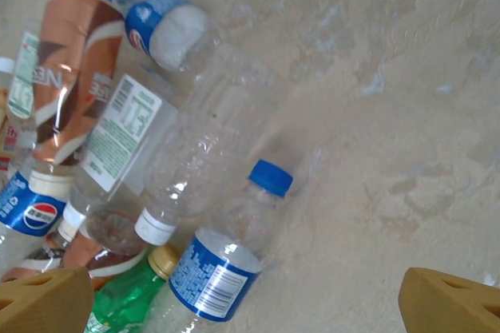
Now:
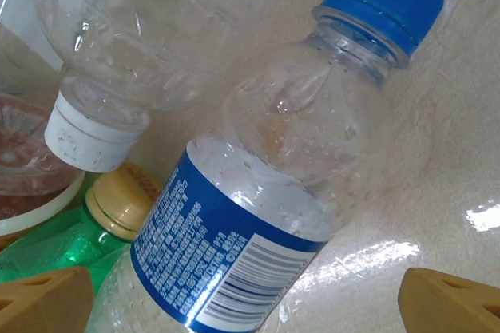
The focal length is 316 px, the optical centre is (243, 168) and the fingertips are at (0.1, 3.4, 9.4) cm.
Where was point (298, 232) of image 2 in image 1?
[238, 266]
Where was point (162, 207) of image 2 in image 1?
[183, 257]
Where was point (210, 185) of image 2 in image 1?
[203, 246]
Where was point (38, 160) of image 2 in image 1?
[127, 239]
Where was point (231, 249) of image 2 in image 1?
[209, 271]
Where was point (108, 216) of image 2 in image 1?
[159, 268]
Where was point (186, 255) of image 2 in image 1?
[191, 275]
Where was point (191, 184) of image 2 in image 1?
[195, 245]
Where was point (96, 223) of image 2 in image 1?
[153, 271]
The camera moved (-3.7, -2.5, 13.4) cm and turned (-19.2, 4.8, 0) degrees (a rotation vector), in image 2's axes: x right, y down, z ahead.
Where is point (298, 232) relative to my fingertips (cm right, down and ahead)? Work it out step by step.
Match in image 1: (238, 266)
Lens distortion: small
Corrected for the turn = (238, 266) rotated by (19.2, -4.8, 0) degrees = (212, 157)
Shift in x = 212 − 298 = -86 px
Pixels from centre = 212 − 243 = -31 px
Depth = (focal length × move right − pixels from centre × move ahead) / shift = (316 × (-3.7) − (-31) × 13.4) / (-86) = (-1169.2 − (-415.4)) / (-86) = -753.8 / (-86) = 8.8 cm
Right of the camera = (x − centre x) × depth / focal length = (298 − 243) × 8.8 / 316 = 1.5 cm
Down from the camera = (y − centre y) × depth / focal length = (232 − 168) × 8.8 / 316 = 1.8 cm
Offset = (right, down, depth) − fingertips = (1.5, 1.8, 8.8) − (0.1, 3.4, 9.4) = (1.4, -1.6, -0.6) cm
Would the fingertips close on that exact spot? maybe
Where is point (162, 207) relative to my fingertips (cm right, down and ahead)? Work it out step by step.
Match in image 1: (183, 257)
Lens distortion: small
Corrected for the turn = (183, 257) rotated by (19.2, -4.8, 0) degrees = (158, 149)
Shift in y = 149 − 207 = -58 px
Pixels from centre = 149 − 168 = -19 px
Depth = (focal length × move down − pixels from centre × move ahead) / shift = (316 × (-2.5) − (-19) × 13.4) / (-58) = (-790 − (-254.6)) / (-58) = -535.4 / (-58) = 9.2 cm
Right of the camera = (x − centre x) × depth / focal length = (162 − 243) × 9.2 / 316 = -2.4 cm
Down from the camera = (y − centre y) × depth / focal length = (207 − 168) × 9.2 / 316 = 1.1 cm
Offset = (right, down, depth) − fingertips = (-2.4, 1.1, 9.2) − (0.1, 3.4, 9.4) = (-2.5, -2.3, -0.2) cm
Would the fingertips close on that exact spot? no
